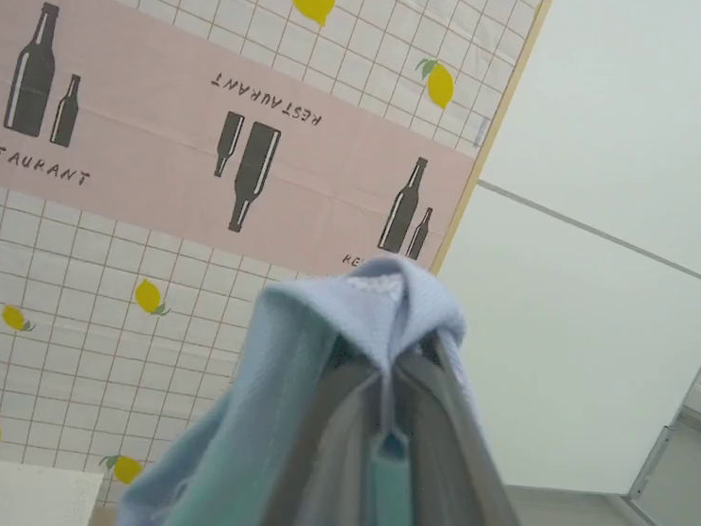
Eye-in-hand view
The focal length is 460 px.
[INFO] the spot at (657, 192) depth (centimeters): 118.8
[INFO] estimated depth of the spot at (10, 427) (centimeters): 77.7
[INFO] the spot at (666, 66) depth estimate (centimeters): 108.5
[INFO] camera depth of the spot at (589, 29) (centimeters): 100.7
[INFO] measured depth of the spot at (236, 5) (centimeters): 68.9
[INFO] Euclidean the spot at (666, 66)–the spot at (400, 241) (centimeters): 84.9
